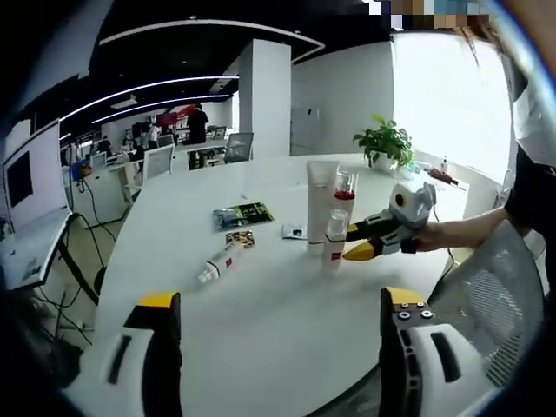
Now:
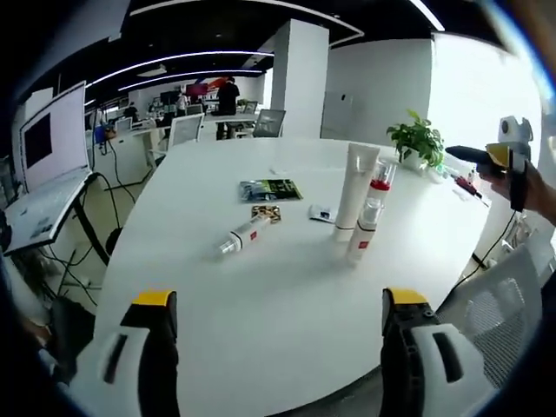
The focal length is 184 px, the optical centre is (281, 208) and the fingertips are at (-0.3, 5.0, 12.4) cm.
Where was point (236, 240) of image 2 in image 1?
[213, 268]
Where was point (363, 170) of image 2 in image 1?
[324, 184]
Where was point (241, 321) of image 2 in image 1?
[229, 345]
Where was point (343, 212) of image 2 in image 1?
[311, 227]
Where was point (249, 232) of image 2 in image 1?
[224, 259]
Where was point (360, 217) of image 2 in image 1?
[327, 230]
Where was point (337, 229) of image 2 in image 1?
[309, 245]
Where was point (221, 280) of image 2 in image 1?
[206, 308]
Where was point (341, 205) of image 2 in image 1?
[309, 221]
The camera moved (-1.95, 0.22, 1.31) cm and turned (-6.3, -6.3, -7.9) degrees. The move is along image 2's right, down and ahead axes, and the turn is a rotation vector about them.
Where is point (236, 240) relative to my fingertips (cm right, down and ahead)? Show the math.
Same point in image 1: (213, 268)
Lens distortion: small
Corrected for the turn = (213, 268) rotated by (6.3, 6.3, 7.9) degrees = (231, 237)
Shift in x = 231 - 236 = -5 px, too small to triangulate
Depth by eye ~ 29.6 cm
Right of the camera ~ -7.4 cm
Down from the camera ~ 5.3 cm
Offset = (right, down, depth) - fingertips = (-7.4, 5.3, 29.6) - (-0.3, 5.0, 12.4) = (-7.1, 0.3, 17.2) cm
Between the fingers? no
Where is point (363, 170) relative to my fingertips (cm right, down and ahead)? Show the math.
Same point in image 1: (324, 184)
Lens distortion: too large to triangulate
Depth by eye ~ 26.8 cm
Right of the camera ~ 13.1 cm
Down from the camera ~ -6.0 cm
Offset = (right, down, depth) - fingertips = (13.1, -6.0, 26.8) - (-0.3, 5.0, 12.4) = (13.4, -11.0, 14.4) cm
Between the fingers? no
